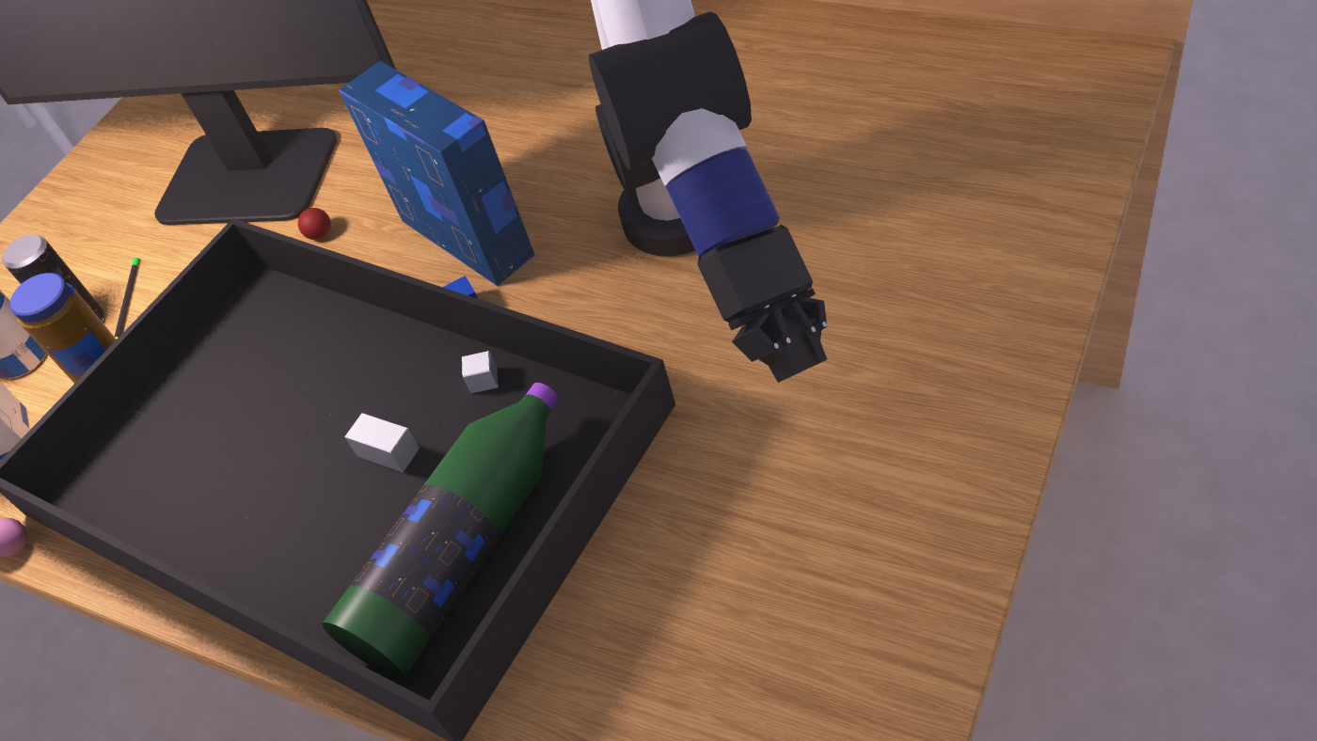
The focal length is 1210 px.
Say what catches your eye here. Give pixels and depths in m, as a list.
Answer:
- monitor (191, 66): 1.465 m
- jar (60, 323): 1.312 m

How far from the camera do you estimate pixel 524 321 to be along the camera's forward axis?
49.64 inches

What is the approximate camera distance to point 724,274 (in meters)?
0.94

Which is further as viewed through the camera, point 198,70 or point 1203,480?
point 1203,480

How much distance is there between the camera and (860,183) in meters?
1.40

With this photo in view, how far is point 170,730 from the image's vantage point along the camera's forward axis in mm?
1919

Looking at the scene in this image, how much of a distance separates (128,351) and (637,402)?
61.1 centimetres

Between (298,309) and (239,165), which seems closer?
(298,309)

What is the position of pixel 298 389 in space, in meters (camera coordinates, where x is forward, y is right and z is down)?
(1.357, -0.403, 0.022)

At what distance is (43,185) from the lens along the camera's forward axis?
1689 mm

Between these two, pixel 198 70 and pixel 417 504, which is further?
pixel 198 70

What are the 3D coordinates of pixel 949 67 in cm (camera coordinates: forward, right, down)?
(149.8, 36.0, -37.5)

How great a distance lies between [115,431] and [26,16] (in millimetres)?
511

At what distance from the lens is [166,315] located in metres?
1.40

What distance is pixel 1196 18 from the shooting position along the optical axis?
2.51 m

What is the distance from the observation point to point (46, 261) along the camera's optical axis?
1394 millimetres

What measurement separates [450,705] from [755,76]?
2.947 ft

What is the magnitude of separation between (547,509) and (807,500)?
0.26 m
